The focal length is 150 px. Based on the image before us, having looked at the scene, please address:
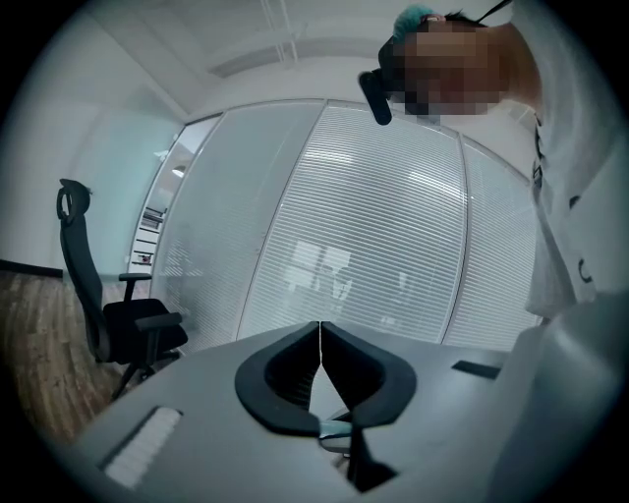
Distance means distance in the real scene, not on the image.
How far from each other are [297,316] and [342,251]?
0.413 m

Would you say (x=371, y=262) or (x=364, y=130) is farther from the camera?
(x=364, y=130)

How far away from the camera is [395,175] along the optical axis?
751mm

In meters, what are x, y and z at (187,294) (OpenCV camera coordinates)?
(-0.960, 0.322, 0.873)

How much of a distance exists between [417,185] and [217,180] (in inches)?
54.11

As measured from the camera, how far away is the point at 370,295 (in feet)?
2.257

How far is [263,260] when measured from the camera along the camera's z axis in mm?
801

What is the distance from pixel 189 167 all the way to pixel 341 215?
1542mm

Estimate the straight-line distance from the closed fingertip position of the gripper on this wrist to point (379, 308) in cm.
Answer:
67.8

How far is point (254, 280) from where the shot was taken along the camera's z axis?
79.5 cm

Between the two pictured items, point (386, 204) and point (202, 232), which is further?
point (202, 232)

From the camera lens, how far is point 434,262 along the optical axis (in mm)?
656

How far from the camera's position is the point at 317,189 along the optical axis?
0.809m

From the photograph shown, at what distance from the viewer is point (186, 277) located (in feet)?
2.923

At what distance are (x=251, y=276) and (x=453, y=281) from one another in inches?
44.22

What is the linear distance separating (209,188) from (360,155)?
1.114m

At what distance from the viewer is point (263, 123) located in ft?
3.190

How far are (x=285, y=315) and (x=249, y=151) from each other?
45.97 inches

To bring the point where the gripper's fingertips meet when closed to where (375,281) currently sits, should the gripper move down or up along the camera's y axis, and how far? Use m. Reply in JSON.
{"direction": "down", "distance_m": 0.097}

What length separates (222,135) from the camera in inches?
41.27

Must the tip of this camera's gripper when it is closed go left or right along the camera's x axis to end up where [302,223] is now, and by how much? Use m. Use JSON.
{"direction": "left", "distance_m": 0.087}

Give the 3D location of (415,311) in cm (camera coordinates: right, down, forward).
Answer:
(49.7, 30.9, 63.9)

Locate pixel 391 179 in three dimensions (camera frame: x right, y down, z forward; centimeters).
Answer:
(43.0, -41.2, 75.1)

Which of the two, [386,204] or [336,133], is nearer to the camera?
[386,204]

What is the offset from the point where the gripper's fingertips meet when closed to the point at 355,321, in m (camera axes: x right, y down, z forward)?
(0.183, 0.298, 0.570)

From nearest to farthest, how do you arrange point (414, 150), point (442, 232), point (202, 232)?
point (442, 232) → point (414, 150) → point (202, 232)

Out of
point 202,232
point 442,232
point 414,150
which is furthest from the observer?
point 202,232
